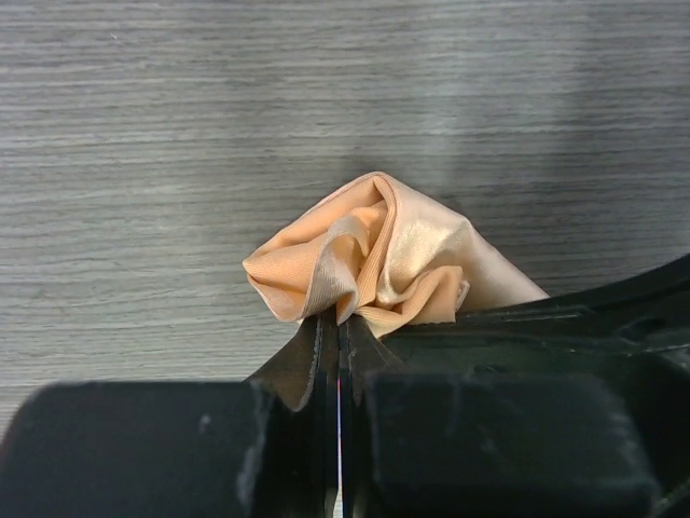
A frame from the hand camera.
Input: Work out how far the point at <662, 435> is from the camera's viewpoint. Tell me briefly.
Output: Roughly 9.4 centimeters from the viewpoint.
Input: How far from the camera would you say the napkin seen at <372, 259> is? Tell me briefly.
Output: Around 13.3 centimeters.
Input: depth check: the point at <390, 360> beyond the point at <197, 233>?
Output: no
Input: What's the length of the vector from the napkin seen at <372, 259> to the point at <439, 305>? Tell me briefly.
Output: 2.7 centimeters
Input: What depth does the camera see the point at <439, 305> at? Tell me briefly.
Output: I'd say 13.8 centimeters.
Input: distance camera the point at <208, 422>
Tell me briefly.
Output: It's roughly 3.2 centimeters from the lens.
